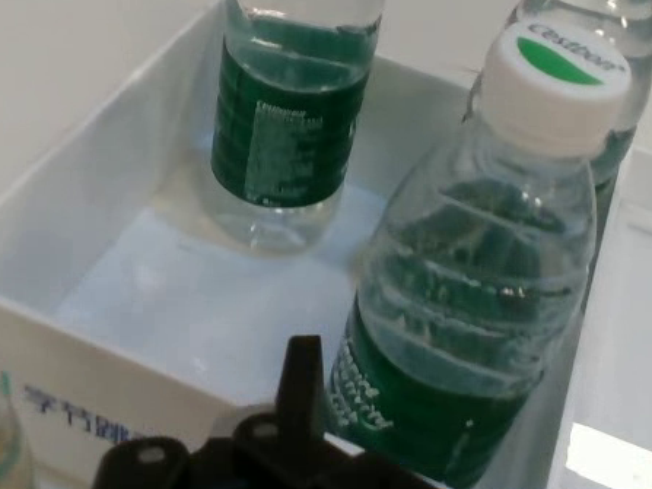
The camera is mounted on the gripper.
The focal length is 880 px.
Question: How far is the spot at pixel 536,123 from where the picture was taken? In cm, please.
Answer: Somewhere near 19.4 cm.

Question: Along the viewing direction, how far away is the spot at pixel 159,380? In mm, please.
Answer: It's roughly 257 mm from the lens.

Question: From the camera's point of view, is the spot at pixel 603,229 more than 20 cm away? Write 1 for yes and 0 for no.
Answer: 1

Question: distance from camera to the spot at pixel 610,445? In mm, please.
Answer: Depth: 269 mm.

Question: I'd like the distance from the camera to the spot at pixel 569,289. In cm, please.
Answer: The depth is 22.6 cm.

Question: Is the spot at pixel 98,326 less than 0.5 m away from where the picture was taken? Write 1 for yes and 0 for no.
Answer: 1

